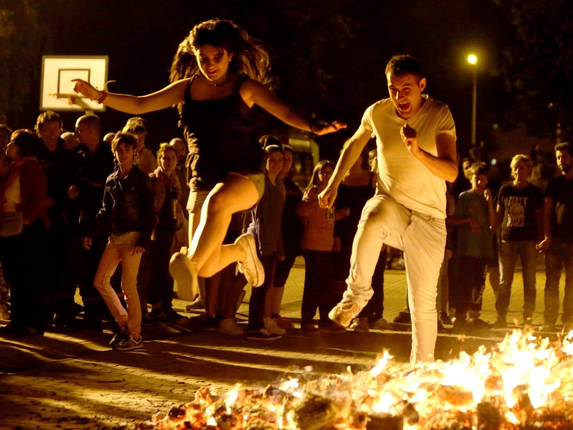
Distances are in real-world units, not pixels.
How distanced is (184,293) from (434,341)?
1848mm

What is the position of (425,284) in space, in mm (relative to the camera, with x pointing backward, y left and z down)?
(-5872, -990, 498)

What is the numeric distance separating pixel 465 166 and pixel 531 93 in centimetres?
2363

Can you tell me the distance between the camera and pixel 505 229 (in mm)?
10665

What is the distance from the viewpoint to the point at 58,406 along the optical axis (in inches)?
228

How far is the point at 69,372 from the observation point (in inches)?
276

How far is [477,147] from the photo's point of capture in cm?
3366

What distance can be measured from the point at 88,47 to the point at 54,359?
80.4 feet

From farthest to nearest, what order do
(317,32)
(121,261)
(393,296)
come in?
1. (317,32)
2. (393,296)
3. (121,261)

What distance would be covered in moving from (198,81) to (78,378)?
107 inches

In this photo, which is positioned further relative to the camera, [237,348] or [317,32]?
[317,32]

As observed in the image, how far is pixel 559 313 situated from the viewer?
11949 mm

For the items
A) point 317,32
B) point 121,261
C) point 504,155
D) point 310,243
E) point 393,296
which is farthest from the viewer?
point 504,155

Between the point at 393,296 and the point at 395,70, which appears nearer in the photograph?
the point at 395,70

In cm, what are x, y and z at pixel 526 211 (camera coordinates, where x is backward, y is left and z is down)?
(-1057, -307, -4)

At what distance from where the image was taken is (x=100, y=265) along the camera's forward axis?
7995 millimetres

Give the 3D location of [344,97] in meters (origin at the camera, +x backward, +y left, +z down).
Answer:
(-32.29, -2.25, -4.59)

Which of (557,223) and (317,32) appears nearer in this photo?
(557,223)

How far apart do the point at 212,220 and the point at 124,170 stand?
9.70ft

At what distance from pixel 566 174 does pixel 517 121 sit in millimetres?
27141

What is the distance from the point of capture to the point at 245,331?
31.6 feet

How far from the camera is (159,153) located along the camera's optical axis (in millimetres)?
9844

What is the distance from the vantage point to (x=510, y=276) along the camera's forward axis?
10571 millimetres
